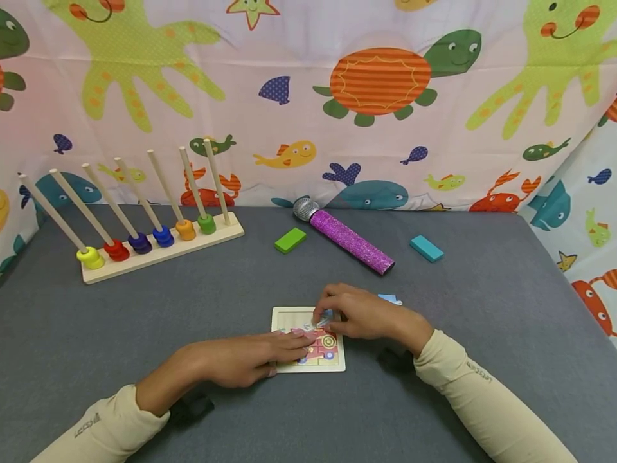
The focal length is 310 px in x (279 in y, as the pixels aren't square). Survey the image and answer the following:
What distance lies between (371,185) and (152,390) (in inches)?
20.10

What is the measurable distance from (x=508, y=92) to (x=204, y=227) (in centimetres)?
57.5

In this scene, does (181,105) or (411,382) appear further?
(181,105)

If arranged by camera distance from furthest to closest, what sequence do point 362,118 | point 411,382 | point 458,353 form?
point 362,118 → point 411,382 → point 458,353

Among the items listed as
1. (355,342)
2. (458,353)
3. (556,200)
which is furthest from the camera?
(556,200)

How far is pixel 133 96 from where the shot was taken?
489mm

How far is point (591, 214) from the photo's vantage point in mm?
580

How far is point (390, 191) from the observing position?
25.15 inches

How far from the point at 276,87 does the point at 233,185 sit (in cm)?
24.0

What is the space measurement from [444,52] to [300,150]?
0.271 metres

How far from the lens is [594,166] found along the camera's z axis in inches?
23.20

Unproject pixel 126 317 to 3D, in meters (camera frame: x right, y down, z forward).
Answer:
(-0.286, 0.151, 0.499)

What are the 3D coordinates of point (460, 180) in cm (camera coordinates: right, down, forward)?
(30.5, -11.4, 61.8)

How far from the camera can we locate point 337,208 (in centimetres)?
68.1

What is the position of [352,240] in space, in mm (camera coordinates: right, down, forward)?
(82, 19, 578)

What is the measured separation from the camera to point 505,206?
69.5 cm

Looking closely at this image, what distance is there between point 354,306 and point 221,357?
18.2 centimetres

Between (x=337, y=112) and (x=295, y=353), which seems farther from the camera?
(x=337, y=112)

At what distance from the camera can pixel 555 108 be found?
0.514 meters

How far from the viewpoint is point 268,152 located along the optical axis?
22.64 inches

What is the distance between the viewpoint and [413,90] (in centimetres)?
47.9

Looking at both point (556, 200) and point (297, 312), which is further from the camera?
point (556, 200)

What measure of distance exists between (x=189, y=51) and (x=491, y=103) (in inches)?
18.50
